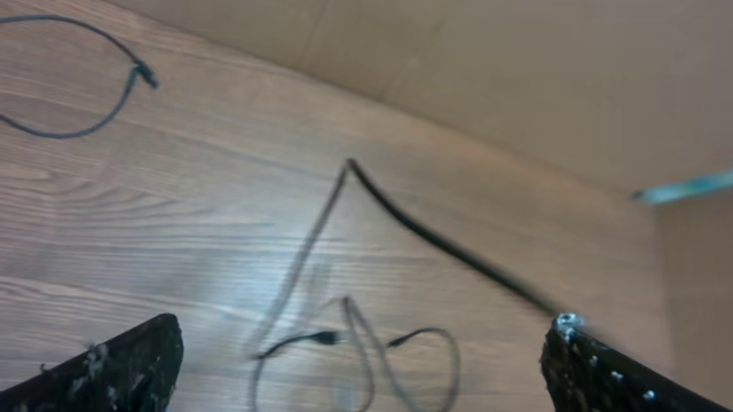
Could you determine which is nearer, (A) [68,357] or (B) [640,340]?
(A) [68,357]

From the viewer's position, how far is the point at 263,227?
51.8cm

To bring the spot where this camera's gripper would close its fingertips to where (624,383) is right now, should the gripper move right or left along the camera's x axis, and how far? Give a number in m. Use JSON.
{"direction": "right", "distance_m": 0.048}

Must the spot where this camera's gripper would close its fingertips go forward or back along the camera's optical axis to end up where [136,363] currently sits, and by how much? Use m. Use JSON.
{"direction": "back", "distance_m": 0.018}

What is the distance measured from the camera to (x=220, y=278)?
47.8cm

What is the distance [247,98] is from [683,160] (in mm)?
825

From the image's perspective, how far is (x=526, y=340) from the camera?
2.122 ft

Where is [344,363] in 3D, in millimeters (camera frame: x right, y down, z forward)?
(-33, 217, 514)

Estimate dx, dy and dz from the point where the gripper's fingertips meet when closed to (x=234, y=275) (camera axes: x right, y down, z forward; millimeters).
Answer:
(-174, 56, 391)

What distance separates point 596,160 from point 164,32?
81.4 cm

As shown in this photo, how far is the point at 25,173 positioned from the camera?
16.72 inches

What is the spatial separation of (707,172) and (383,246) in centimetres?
70.7

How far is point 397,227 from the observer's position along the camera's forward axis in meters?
0.603

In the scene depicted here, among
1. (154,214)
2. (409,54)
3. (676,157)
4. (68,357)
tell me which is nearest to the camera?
(68,357)

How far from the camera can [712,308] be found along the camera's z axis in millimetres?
749

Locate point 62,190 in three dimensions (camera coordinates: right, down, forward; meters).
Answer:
(-0.361, -0.019, 0.435)

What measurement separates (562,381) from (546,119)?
65.9 centimetres

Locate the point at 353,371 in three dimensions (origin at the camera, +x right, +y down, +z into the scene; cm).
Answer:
(-2.0, 22.9, 51.6)

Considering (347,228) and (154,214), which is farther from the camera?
(347,228)

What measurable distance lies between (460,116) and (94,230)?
57.8 centimetres

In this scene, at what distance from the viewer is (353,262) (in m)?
0.557

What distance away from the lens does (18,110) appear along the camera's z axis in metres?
0.438

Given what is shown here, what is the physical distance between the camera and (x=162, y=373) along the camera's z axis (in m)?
0.087

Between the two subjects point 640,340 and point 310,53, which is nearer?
point 310,53

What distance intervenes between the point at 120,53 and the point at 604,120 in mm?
759

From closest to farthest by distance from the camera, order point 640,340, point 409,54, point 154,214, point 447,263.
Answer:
point 154,214 → point 409,54 → point 447,263 → point 640,340

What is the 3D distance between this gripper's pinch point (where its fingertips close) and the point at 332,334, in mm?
449
